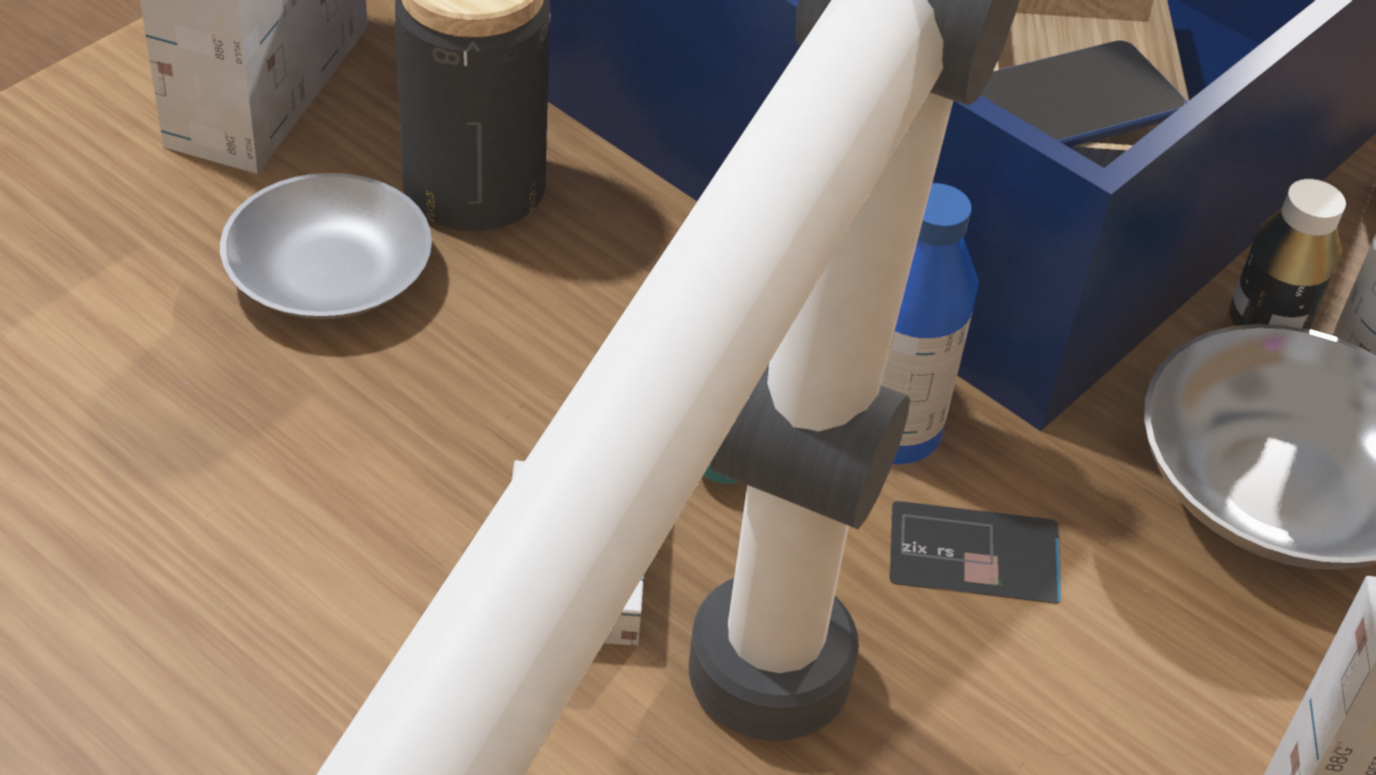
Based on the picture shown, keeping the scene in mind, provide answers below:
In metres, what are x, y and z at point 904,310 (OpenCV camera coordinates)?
(0.105, -0.038, 0.976)

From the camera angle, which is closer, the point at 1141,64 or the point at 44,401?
the point at 44,401

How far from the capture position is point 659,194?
1.19 m

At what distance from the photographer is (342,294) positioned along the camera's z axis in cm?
110.7

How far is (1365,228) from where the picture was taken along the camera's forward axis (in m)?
1.21

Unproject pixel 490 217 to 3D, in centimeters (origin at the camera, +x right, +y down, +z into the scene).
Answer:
(-11.2, -9.7, 114.2)

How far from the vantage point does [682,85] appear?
1.14m

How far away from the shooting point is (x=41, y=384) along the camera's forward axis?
3.451 feet

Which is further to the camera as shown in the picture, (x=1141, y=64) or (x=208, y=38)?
(x=1141, y=64)

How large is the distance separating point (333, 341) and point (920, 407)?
31.9cm

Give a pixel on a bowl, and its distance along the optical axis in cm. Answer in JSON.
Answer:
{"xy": [325, 245], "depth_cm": 113.2}

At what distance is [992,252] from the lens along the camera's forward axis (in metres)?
1.03

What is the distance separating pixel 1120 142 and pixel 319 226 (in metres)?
0.48

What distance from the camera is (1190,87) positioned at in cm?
128.9

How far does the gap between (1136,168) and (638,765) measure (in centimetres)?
37.1

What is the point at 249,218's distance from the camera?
44.17 inches

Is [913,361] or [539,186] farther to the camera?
[539,186]

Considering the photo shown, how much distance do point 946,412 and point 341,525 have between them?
1.036 ft
